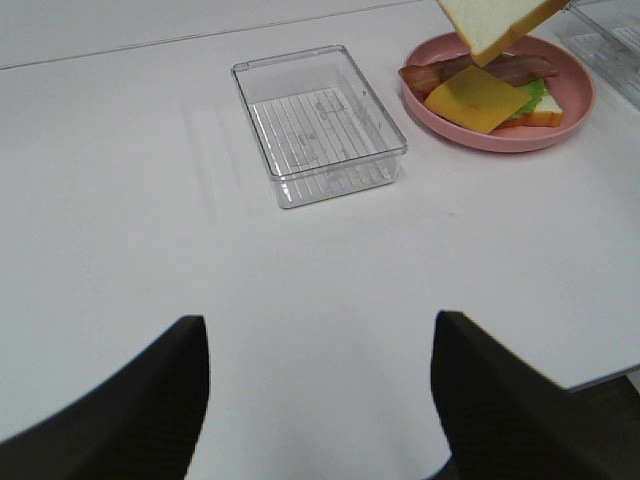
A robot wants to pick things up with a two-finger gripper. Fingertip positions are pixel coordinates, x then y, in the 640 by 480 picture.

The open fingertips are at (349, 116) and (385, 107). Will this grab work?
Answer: Yes

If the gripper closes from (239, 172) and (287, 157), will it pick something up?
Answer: Yes

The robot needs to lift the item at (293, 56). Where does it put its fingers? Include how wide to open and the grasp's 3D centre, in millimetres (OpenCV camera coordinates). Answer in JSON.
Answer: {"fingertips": [[343, 118], [380, 91]], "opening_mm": 64, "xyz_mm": [49, -125, 545]}

